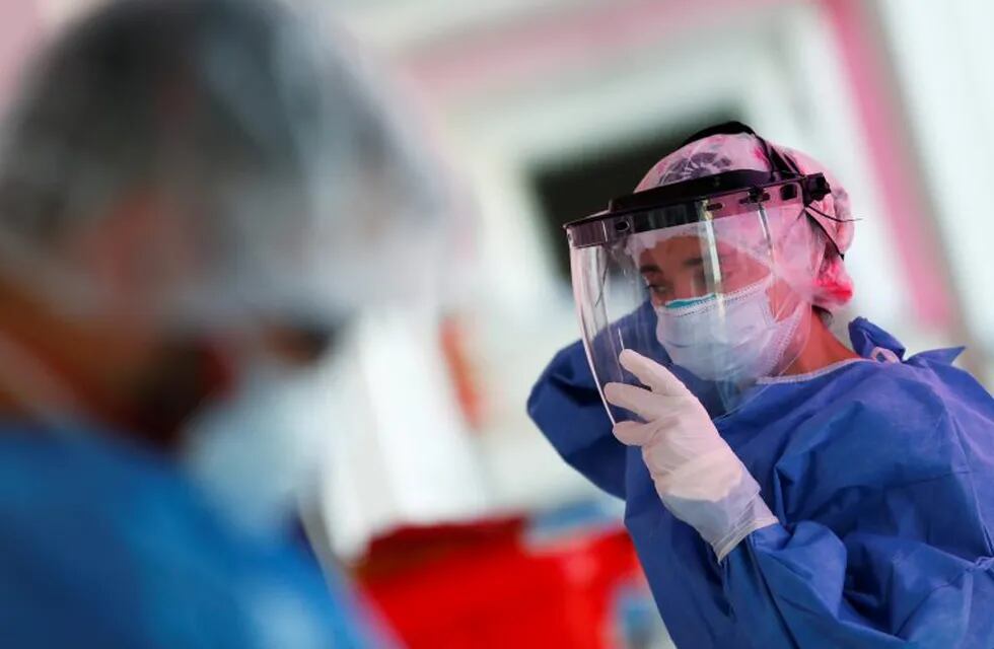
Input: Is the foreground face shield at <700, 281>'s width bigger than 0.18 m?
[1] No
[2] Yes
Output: 2
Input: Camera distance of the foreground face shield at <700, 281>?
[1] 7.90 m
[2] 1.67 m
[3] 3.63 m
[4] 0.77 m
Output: 2
